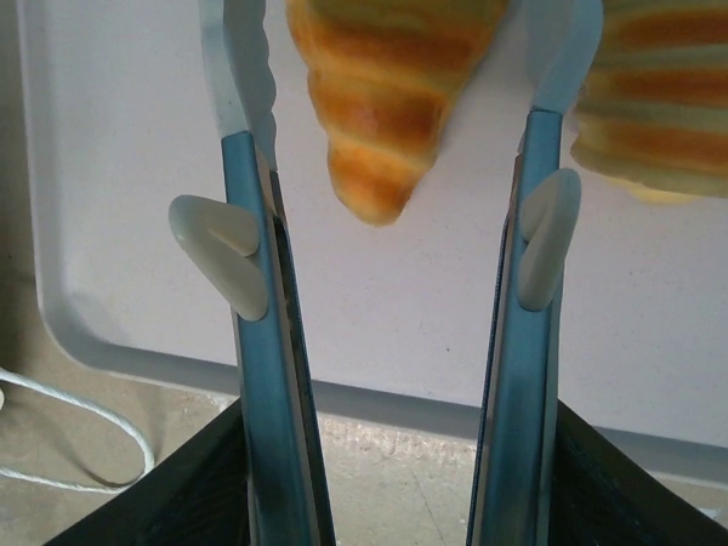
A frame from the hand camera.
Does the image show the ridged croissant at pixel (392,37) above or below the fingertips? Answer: above
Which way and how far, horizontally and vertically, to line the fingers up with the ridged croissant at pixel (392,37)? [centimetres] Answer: 0.1 cm to the left and 6.5 cm up
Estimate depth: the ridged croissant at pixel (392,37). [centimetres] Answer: 13.6 cm
